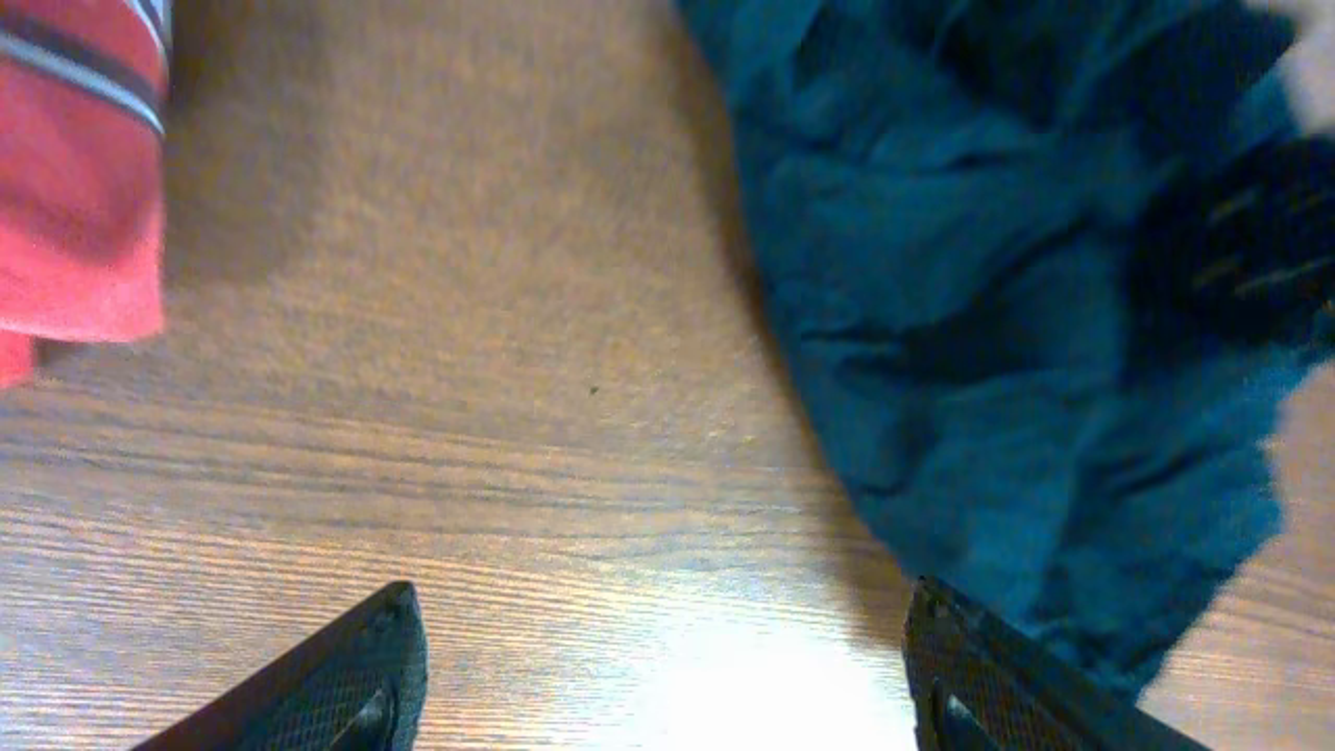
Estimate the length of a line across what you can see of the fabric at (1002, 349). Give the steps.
Actual size ≈ 16.0 cm
Opposite edges: (783, 349), (1292, 349)
Apparent size = 1292 − 783 = 509 px
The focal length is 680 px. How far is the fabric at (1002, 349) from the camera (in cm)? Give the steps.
Distance from the camera = focal length × actual size / apparent size = 680 × 16.0 / 509 = 21.4 cm
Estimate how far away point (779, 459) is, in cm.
25.4
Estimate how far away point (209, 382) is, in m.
0.193
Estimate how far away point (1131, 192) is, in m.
0.217
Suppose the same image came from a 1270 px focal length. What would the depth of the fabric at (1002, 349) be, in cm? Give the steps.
Distance from the camera = focal length × actual size / apparent size = 1270 × 16.0 / 509 = 39.9 cm
